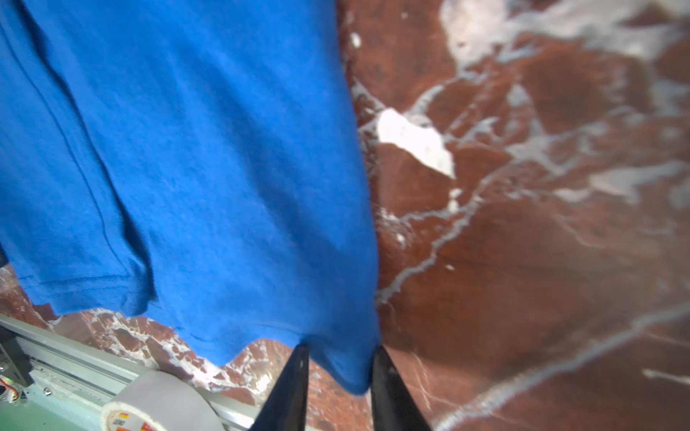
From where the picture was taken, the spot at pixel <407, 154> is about 75 mm away.
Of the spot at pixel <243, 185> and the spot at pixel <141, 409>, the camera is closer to the spot at pixel <243, 185>.
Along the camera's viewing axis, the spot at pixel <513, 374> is 90 mm out.
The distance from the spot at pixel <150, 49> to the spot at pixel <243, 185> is 51 mm.
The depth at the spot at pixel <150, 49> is 80 mm.
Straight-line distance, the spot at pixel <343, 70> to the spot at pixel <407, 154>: 31 mm.
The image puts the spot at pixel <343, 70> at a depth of 73 mm.
